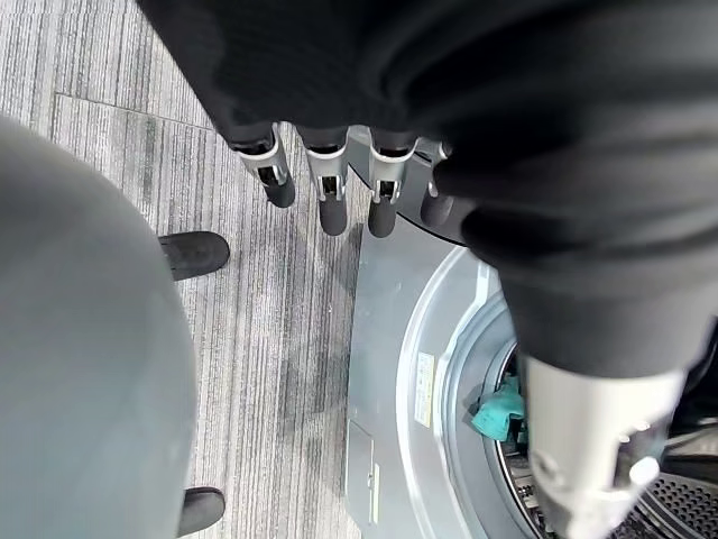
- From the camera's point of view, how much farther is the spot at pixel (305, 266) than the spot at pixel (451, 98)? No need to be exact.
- 21 in farther.
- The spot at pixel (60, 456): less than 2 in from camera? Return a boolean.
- false
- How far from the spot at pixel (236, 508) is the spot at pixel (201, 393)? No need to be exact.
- It's about 8 in.
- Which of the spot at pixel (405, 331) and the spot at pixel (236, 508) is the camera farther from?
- The spot at pixel (236, 508).
